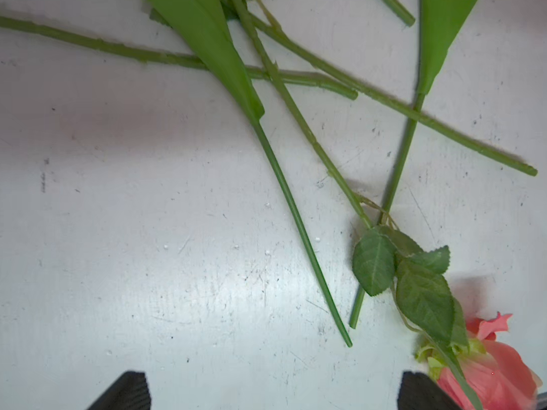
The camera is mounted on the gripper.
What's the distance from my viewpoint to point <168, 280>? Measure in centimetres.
21.0 cm
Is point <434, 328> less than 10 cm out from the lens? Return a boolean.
false
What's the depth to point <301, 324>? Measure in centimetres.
24.2 cm
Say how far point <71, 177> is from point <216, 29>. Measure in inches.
4.3 in
